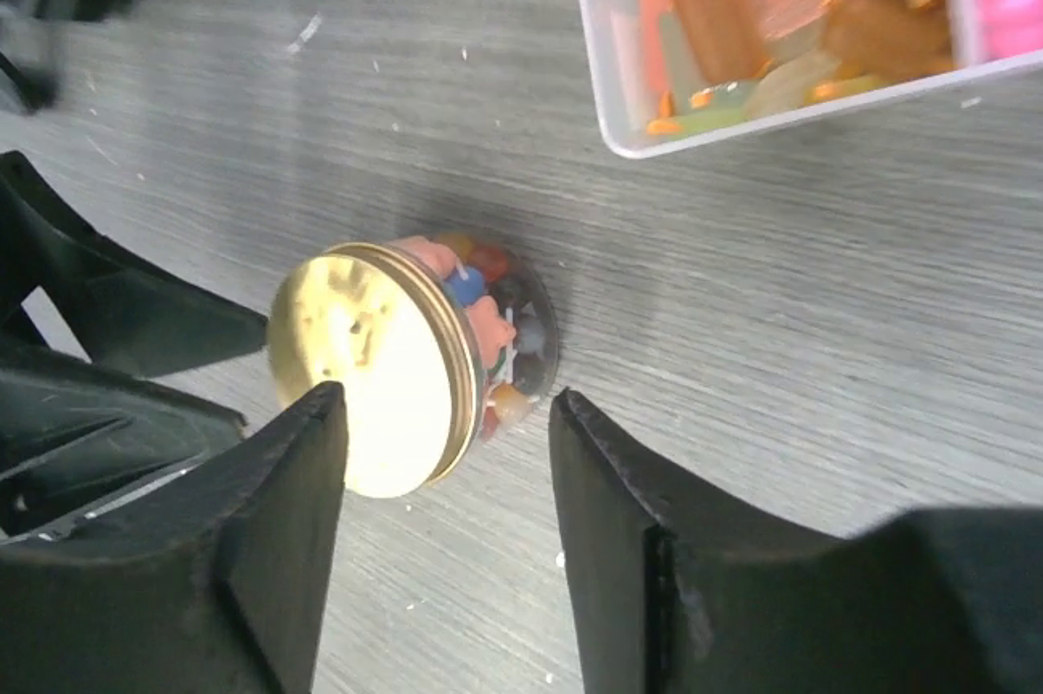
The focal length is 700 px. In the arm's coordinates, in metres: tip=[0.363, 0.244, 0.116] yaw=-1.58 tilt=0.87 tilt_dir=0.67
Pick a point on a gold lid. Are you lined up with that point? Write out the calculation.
Gold lid: pixel (367, 331)
Going straight down, the gripper lands at: (641, 310)
Error right in the picture ≈ -0.060 m
Error up in the picture ≈ -0.002 m
Picture right, in the arm's axes = (cos(yaw), sin(yaw)) = (cos(-1.58), sin(-1.58)) = (-0.009, -1.000)
Picture up, in the arm's axes = (-sin(yaw), cos(yaw)) = (1.000, -0.009)
Move = error right × picture right + error up × picture up = -0.060 × (-0.009, -1.000) + (-0.002) × (1.000, -0.009) = (-0.001, 0.060) m
Target = tip + move = (0.363, 0.244) + (-0.001, 0.060) = (0.362, 0.304) m
Distance to move = √((-0.001)² + 0.060²) = 0.060 m
Lined up (within 0.02 m)? 0.060 ≥ 0.02, so no
